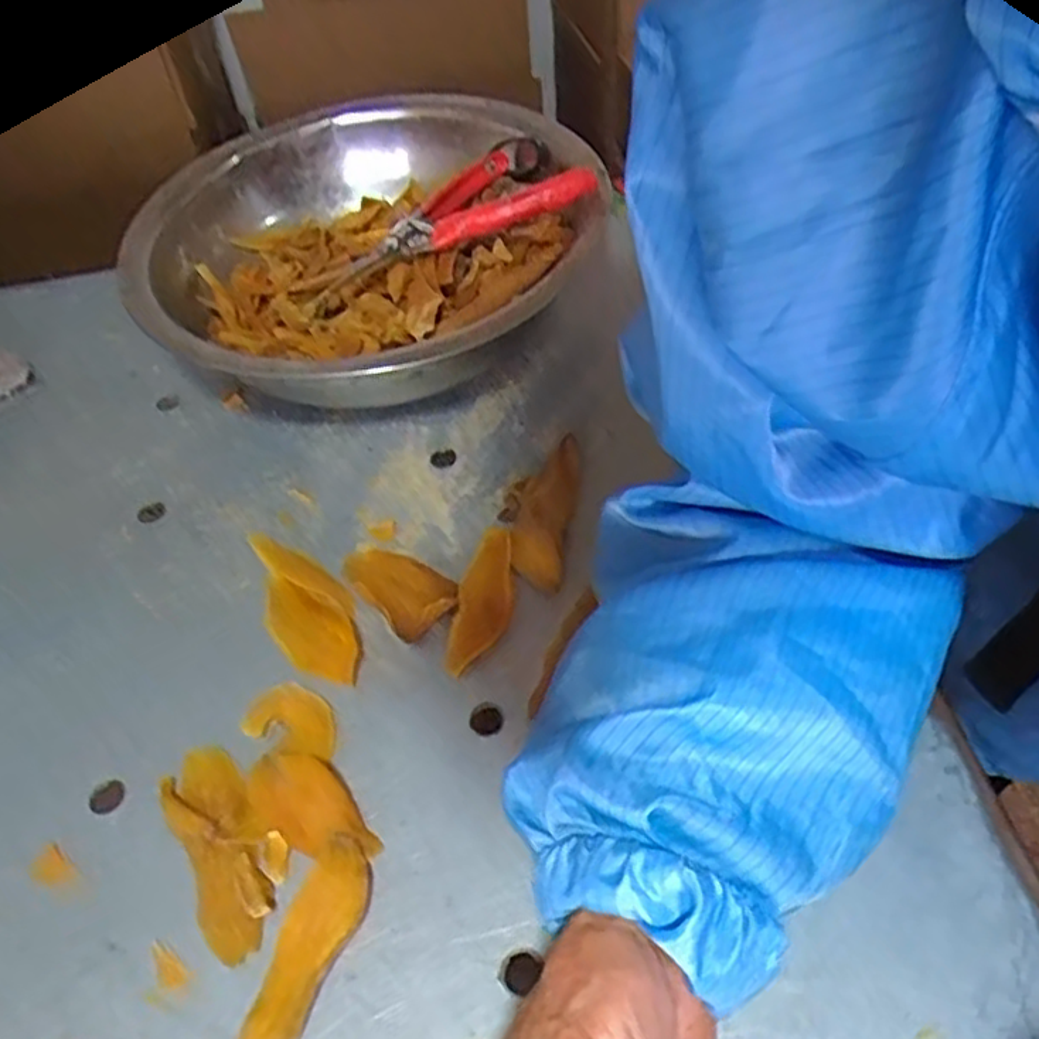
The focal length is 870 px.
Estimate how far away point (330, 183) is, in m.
0.516
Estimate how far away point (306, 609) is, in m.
0.420
